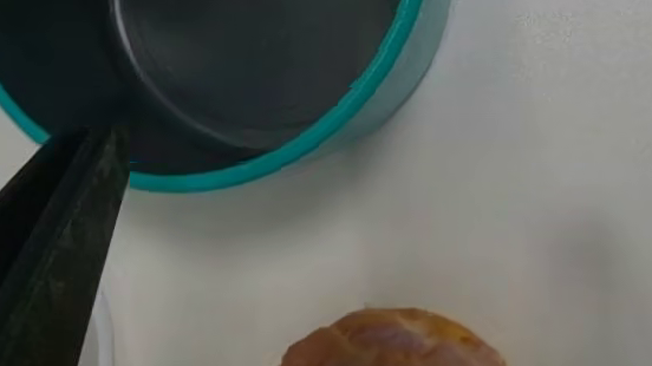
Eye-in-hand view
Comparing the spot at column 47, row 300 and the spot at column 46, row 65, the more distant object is the spot at column 46, row 65.
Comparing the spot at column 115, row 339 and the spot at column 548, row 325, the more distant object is the spot at column 115, row 339.
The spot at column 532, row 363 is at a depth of 21 centimetres.
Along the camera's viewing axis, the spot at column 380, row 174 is 22 centimetres out.
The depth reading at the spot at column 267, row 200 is 23 centimetres.
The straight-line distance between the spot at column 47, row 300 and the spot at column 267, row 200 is 14 centimetres.
